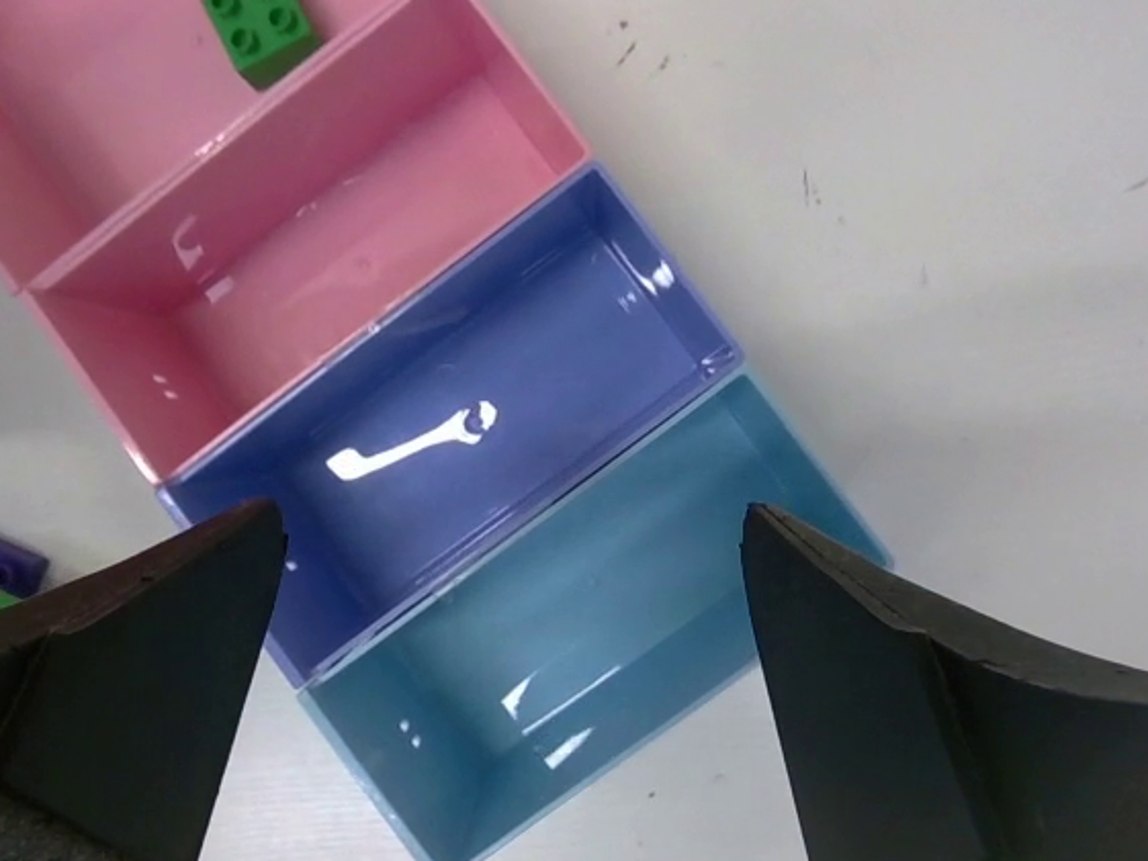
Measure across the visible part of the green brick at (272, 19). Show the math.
Actual size ≈ 3.1 cm
Endpoints: (225, 46), (299, 5)
Size in pixels = √((299 - 225)² + (46 - 5)²) = 85 px
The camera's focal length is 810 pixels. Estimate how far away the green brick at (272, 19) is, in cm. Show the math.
Depth = focal length · actual size / size in pixels = 810 · 3.1 / 85 = 29.5 cm
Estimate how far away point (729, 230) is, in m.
0.304
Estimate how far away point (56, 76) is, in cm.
31.6
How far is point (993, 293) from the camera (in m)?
0.299
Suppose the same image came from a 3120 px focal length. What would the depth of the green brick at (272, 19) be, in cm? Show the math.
Depth = focal length · actual size / size in pixels = 3120 · 3.1 / 85 = 113.8 cm
